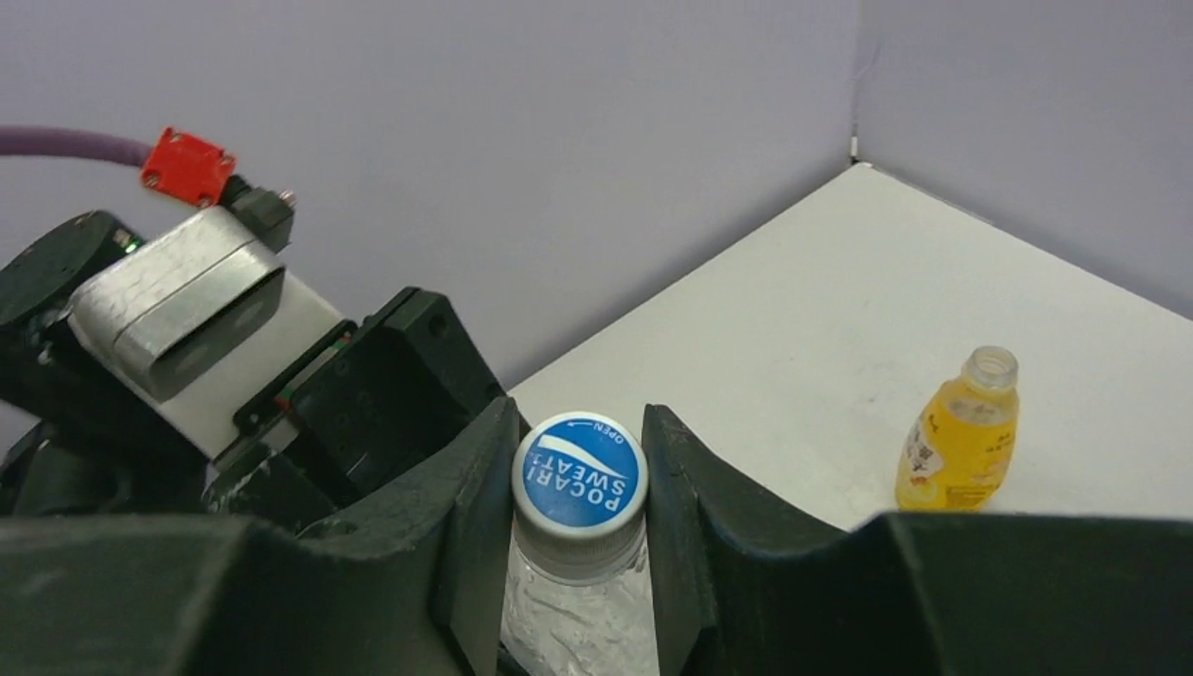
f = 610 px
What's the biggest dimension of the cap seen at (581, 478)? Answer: 37 millimetres.
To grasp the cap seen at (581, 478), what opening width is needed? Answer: 26 millimetres.
